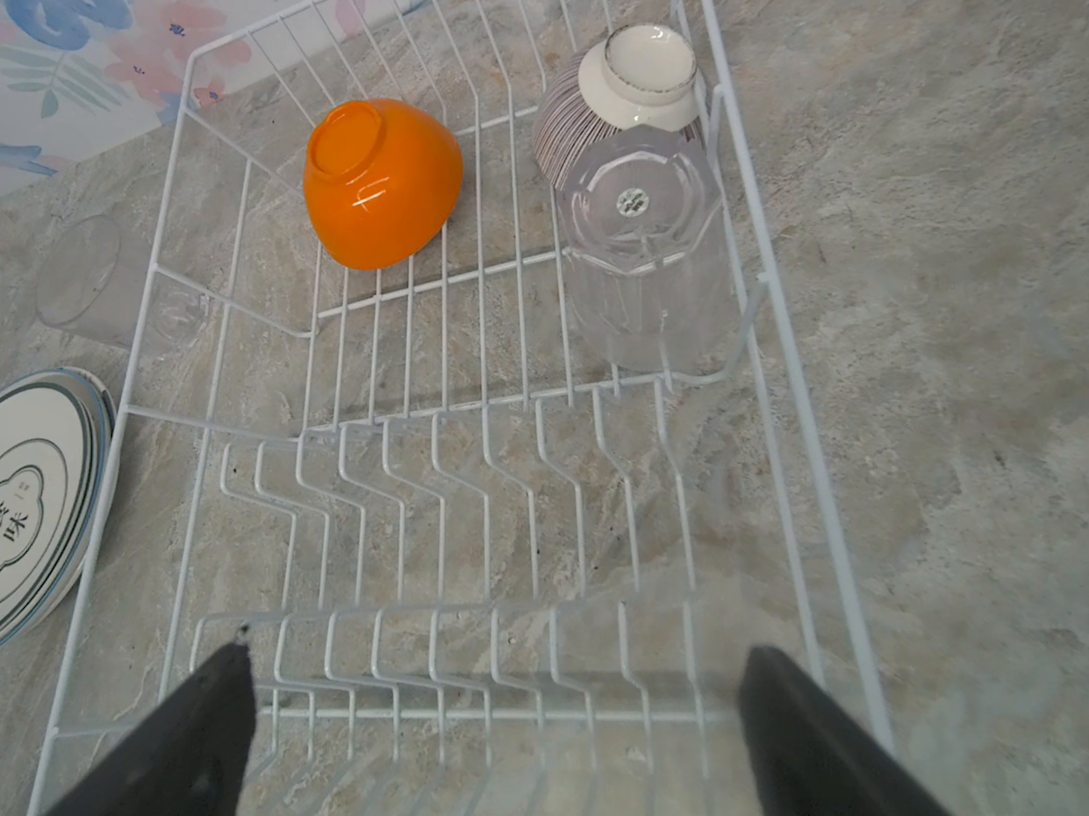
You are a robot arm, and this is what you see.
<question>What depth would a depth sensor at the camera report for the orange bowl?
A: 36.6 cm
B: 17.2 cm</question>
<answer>A</answer>
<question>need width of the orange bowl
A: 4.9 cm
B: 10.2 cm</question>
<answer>B</answer>
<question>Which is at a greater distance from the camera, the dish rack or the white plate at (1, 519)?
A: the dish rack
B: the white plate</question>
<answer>B</answer>
